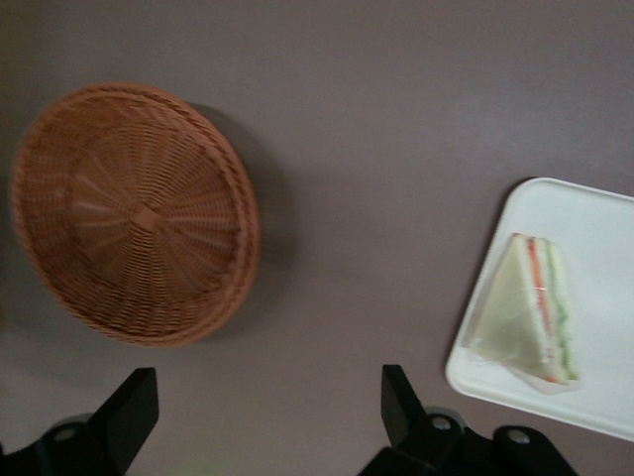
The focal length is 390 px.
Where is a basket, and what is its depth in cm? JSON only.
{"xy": [134, 212], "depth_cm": 45.7}
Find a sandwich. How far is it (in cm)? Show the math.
Location: (531, 313)
Opposite edges: (512, 371), (564, 274)
Size in pixels = √((564 − 512)² + (371 − 274)²) = 110 px
Real size ≈ 12.8 cm
Depth = focal length × real size ÷ size in pixels = 390 × 12.8 ÷ 110 = 45.4 cm
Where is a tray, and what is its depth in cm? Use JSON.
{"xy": [593, 223], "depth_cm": 39.8}
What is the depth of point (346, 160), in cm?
42.0
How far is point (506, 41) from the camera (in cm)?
37.0
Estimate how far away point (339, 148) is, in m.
0.418
